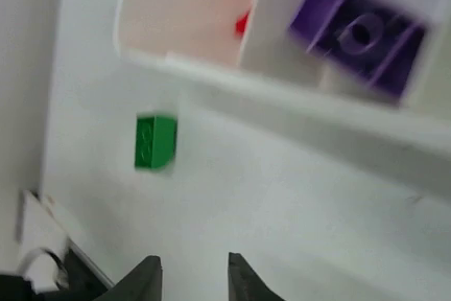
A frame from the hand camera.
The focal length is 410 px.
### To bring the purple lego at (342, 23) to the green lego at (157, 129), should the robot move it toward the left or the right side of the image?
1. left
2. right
1

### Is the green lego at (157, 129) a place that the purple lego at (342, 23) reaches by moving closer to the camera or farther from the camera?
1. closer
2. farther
2

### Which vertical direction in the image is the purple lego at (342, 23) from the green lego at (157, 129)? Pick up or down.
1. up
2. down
1

